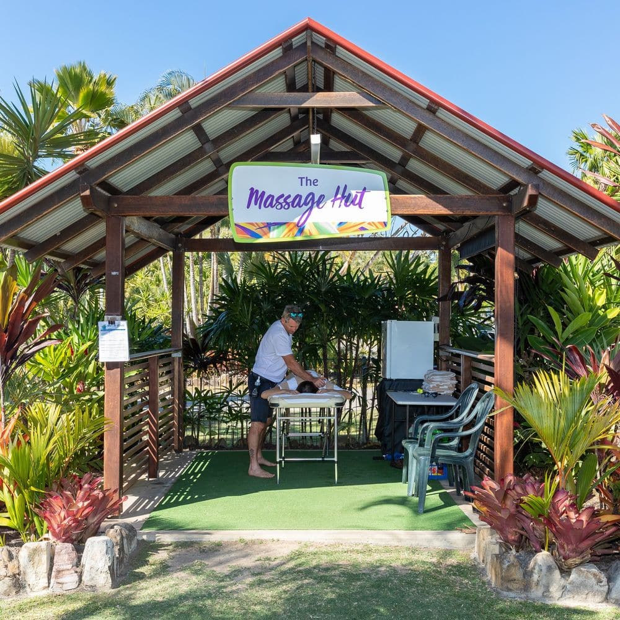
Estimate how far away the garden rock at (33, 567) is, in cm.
393.6
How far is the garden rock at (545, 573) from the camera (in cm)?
381.8
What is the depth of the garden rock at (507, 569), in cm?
387.5
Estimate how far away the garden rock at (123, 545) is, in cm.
433.2
